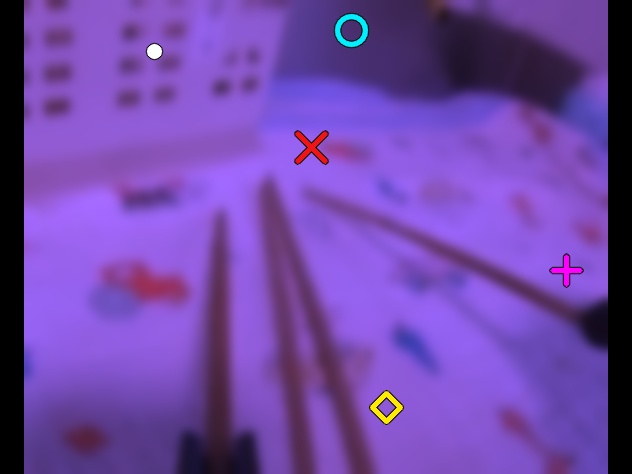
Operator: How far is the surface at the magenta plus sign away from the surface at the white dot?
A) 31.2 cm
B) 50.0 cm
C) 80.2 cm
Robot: A
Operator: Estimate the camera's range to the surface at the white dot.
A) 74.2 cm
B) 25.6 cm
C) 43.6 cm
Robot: B
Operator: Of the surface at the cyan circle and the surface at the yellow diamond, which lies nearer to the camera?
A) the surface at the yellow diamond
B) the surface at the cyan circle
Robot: A
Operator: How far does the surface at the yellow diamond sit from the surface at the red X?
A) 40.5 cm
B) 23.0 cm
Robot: B
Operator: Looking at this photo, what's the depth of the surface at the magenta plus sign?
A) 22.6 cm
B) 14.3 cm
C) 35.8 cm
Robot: C
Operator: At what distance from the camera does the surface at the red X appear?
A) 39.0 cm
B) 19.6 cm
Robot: A
